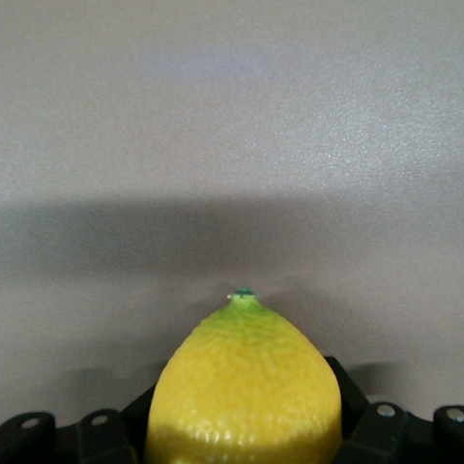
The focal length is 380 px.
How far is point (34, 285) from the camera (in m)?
0.14
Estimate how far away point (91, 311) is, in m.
0.14
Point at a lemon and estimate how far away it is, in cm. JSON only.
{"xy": [246, 391], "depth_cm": 10.0}
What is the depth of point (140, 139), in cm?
13.4
